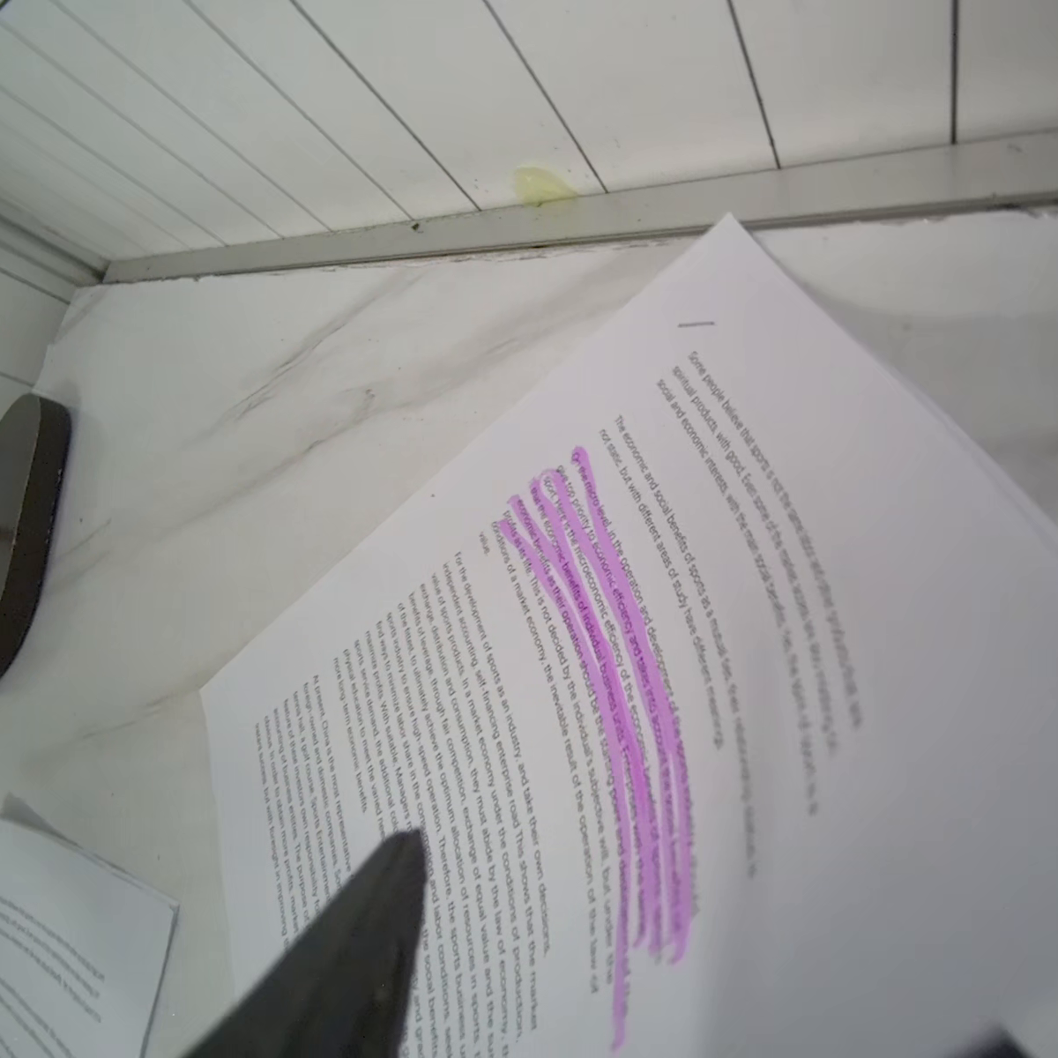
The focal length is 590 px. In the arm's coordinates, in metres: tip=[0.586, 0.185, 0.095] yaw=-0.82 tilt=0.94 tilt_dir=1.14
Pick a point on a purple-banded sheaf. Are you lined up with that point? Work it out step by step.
Purple-banded sheaf: pixel (612, 642)
Spot straight below the gripper: (735, 836)
Offset right in the image ≈ -0.035 m
Offset up in the image ≈ 0.050 m
Image right, in the arm's axes = (cos(yaw), sin(yaw)) = (cos(-0.82), sin(-0.82)) = (0.682, -0.731)
Image up, in the arm's axes = (-sin(yaw), cos(yaw)) = (0.731, 0.682)
Move = offset right * image right + offset up * image up = -0.035 * (0.682, -0.731) + 0.050 * (0.731, 0.682) = (0.013, 0.060) m
Target = tip + move = (0.586, 0.185) + (0.013, 0.060) = (0.599, 0.245) m
Length of the move = sqrt(0.013^2 + 0.060^2) = 0.061 m
Lined up (within 0.02 m)? 0.061 >= 0.02, so no
